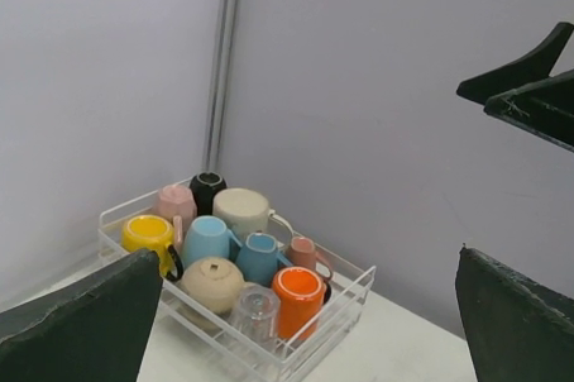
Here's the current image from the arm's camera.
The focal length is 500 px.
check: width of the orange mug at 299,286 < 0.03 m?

nope

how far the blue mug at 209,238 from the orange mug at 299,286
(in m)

0.166 m

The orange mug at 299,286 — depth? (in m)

0.777 m

